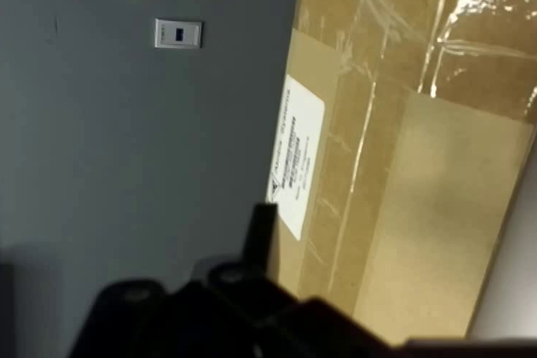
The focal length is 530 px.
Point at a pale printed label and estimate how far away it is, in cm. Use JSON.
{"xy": [295, 158], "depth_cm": 25.8}
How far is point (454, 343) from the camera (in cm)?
9.8
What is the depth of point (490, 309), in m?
0.217
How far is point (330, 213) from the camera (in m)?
0.223
